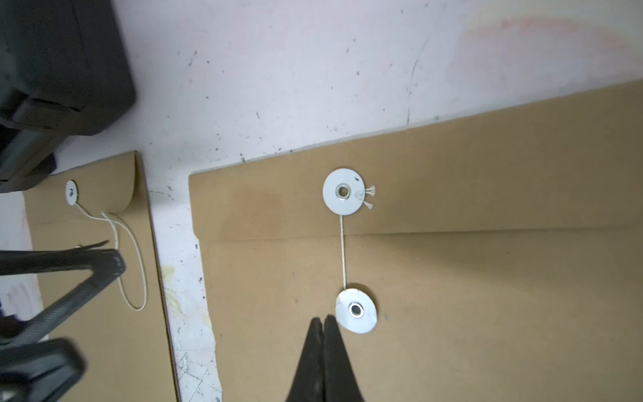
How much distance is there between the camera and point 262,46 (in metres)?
0.144

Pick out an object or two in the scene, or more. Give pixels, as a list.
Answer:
- white string (343, 252)

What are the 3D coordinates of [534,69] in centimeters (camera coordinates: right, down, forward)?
(8.9, -5.1, 9.7)

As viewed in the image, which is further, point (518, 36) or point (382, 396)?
point (382, 396)

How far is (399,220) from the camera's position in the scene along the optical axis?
0.122 m

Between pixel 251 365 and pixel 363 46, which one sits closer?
pixel 363 46

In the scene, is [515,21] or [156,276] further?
[156,276]

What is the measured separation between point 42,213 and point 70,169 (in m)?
0.090

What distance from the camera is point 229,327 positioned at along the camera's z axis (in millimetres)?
177

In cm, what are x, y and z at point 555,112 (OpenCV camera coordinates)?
(9.5, -3.4, 9.5)

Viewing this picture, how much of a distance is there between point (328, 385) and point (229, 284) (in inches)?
5.09

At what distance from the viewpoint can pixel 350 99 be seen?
127 millimetres

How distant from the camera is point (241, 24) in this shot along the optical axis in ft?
0.485

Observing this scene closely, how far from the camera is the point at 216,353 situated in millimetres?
186

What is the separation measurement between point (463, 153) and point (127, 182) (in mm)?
251

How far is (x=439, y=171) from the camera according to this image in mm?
113

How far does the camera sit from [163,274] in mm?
205

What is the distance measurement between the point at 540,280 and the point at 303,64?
0.153m
